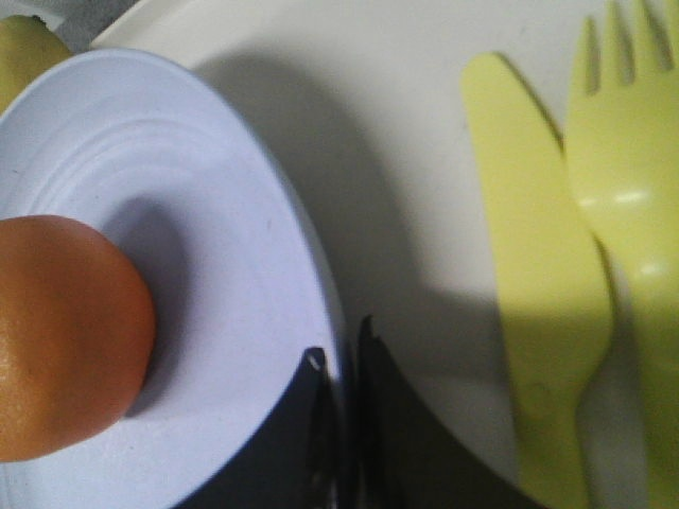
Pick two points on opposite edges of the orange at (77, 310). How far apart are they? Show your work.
Physical size ≈ 6.4 cm
Edge pixels: (77, 222), (77, 441)
Size in the image = 441 − 222 = 219 px
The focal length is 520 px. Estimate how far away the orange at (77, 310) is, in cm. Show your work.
Depth = focal length × physical size ÷ size in the image = 520 × 6.4 ÷ 219 = 15.2 cm
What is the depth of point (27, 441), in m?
0.14
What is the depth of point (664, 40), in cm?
9.8
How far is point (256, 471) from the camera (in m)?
0.07
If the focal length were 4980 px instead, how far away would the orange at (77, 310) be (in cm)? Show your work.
Depth = focal length × physical size ÷ size in the image = 4980 × 6.4 ÷ 219 = 145.5 cm
